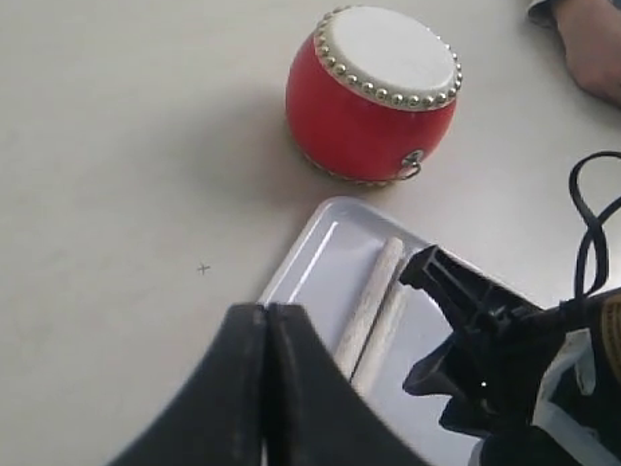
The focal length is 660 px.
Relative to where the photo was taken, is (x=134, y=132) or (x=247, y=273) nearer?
(x=247, y=273)

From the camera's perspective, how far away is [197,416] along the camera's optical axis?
8.0 centimetres

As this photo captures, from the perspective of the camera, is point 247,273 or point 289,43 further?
point 289,43

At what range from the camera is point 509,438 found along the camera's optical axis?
311 millimetres

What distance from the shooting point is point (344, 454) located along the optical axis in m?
0.075

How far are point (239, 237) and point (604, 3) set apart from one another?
1.738ft

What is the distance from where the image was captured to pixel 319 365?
0.312 ft

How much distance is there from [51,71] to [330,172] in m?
0.245

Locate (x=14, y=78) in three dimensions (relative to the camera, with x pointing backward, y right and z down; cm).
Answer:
(-50.9, -23.7, -12.3)

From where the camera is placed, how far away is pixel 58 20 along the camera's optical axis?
566mm

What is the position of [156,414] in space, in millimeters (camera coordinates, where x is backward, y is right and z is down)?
(-389, -90, 104)

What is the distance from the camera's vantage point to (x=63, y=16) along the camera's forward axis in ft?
1.874

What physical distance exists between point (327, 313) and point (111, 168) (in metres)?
0.192

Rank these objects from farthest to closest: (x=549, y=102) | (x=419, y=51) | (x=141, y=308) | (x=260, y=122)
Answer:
1. (x=549, y=102)
2. (x=260, y=122)
3. (x=419, y=51)
4. (x=141, y=308)

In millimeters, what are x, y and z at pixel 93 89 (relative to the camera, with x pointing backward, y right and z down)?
(-528, -179, -118)

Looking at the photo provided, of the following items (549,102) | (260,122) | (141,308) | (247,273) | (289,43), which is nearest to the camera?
(141,308)

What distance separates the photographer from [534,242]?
573mm

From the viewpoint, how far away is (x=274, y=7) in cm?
67.7

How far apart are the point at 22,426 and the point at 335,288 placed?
22.1 centimetres

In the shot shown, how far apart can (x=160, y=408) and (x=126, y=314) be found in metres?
0.064

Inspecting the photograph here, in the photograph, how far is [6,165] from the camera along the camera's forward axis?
1.503 ft

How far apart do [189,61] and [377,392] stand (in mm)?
333

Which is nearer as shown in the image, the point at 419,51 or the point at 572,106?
the point at 419,51
